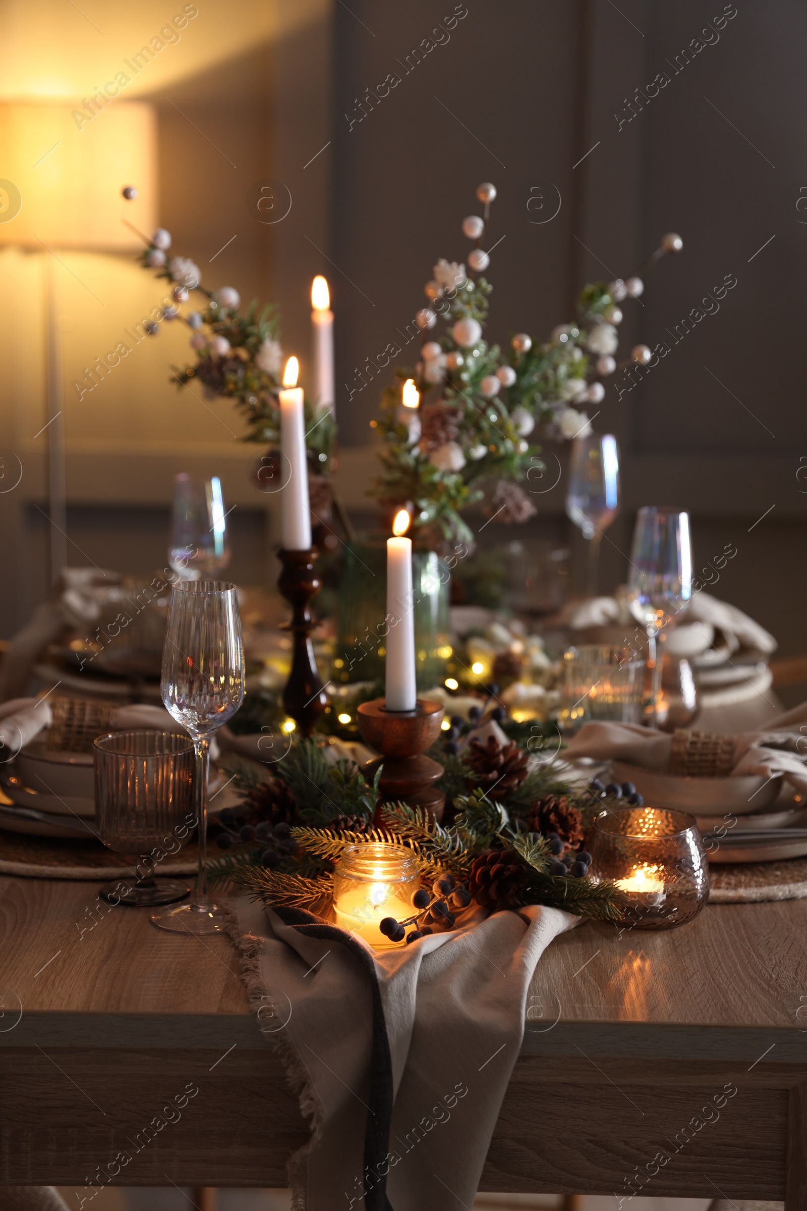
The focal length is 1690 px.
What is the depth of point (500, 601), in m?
1.798
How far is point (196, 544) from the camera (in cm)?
158.2
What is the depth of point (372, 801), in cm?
107.2
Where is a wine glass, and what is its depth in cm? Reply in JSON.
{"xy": [202, 704], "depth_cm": 104.4}
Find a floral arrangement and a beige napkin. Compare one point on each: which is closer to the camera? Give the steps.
Floral arrangement: at (444, 855), depth ≈ 105.0 cm
Beige napkin: at (692, 614), depth ≈ 176.0 cm
Depths: 105.0 < 176.0
Closer to the camera: floral arrangement
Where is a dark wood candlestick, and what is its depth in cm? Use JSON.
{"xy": [301, 627], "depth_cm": 129.3}
